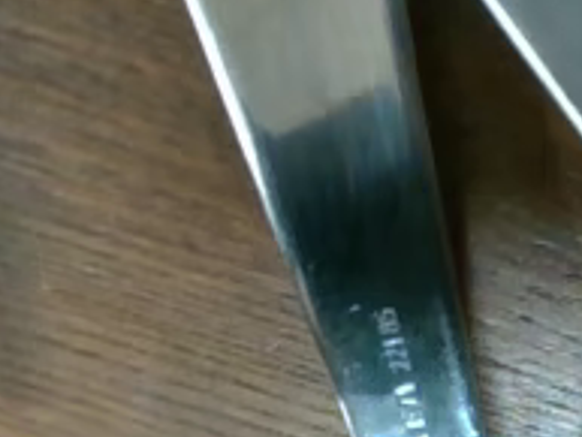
How far away does the spot at pixel (372,52) sit from the point where this was shot, in m? -> 0.081 m
Let me know the depth of the spot at pixel (309,390). (Unit: m) -> 0.101 m
The spot at pixel (185,100) to the spot at pixel (218,263), how far, in m? -> 0.017 m
I want to know how far the spot at pixel (221,323) is from the camera. (Unit: m) -> 0.100 m
